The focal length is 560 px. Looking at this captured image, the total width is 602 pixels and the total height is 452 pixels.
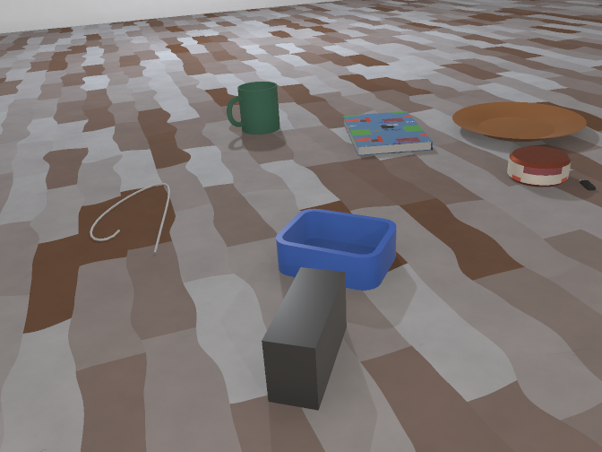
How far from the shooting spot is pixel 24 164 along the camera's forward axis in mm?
1024

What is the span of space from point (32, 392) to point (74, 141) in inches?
29.47

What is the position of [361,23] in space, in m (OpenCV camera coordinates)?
(0.255, -0.851, 2.368)

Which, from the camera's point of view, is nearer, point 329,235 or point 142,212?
point 329,235

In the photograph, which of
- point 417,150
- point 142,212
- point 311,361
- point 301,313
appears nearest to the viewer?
point 311,361

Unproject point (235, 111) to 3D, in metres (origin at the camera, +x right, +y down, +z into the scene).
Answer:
(-0.148, -0.257, 1.263)

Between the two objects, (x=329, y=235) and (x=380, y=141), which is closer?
(x=329, y=235)

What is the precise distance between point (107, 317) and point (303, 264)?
8.42 inches

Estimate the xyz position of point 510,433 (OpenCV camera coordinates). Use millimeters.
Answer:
(158, 156, 425)

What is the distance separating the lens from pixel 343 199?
2.670 feet

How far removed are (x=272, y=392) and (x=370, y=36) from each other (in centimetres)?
183.5

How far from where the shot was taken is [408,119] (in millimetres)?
1083

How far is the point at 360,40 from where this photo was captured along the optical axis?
1.997 metres

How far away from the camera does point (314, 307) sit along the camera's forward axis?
0.473 m

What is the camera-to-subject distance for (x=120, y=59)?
6.329 ft

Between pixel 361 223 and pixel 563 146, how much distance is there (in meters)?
0.487

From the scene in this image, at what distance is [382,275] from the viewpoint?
0.618m

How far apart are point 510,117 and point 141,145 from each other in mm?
722

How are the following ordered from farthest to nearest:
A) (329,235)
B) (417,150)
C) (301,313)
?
(417,150)
(329,235)
(301,313)

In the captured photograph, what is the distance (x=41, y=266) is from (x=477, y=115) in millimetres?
829

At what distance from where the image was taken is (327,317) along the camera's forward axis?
46.0cm

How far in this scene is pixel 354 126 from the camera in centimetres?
106.2
